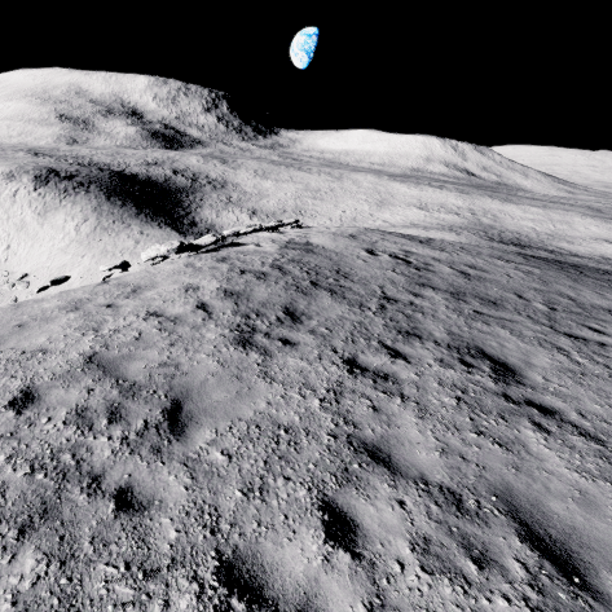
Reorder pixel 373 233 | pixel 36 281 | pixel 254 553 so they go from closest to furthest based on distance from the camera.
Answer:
pixel 254 553 → pixel 373 233 → pixel 36 281

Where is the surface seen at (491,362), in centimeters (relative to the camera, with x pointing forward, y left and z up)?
(783, -336, -102)

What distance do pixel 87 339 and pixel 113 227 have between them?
2530 inches

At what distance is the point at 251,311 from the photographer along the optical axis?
8873 mm

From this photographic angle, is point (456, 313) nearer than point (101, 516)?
No

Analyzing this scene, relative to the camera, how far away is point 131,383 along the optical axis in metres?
5.77

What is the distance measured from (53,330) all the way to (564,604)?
7869 mm

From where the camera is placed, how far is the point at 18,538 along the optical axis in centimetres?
344

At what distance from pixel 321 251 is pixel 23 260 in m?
58.7

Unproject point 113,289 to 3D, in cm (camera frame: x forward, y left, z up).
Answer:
(1028, 492, 44)

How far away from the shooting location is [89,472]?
4198 mm

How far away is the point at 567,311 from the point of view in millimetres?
11539

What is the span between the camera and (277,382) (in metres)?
6.28

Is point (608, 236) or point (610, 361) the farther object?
point (608, 236)

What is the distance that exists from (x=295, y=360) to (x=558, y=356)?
5352mm

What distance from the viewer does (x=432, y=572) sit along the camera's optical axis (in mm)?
3717

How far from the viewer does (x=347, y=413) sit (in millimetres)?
5755

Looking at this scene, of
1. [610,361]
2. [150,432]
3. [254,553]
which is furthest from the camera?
[610,361]

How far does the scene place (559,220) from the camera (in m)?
80.9

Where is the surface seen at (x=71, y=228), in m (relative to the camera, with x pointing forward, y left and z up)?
(61.89, 36.46, 12.09)

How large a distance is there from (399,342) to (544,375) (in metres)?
2.51

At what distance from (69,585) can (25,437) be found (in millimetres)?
1998

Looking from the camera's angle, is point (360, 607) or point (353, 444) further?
point (353, 444)
